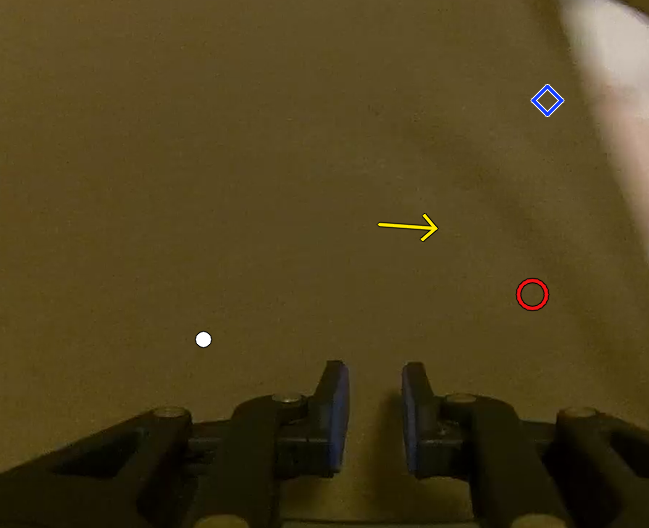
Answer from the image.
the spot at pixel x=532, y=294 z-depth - 207 millimetres
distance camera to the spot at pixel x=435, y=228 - 203 millimetres
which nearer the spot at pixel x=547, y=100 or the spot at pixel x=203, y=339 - The spot at pixel x=203, y=339
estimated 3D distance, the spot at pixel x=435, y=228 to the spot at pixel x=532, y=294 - 49 millimetres
